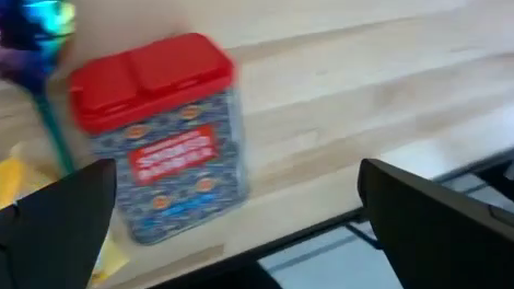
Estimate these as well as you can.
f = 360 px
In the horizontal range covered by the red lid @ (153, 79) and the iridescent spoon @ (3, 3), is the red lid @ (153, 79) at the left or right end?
Right
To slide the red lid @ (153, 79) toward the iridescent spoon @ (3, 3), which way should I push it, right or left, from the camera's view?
Left
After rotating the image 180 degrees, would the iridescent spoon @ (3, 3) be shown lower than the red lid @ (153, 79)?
Yes
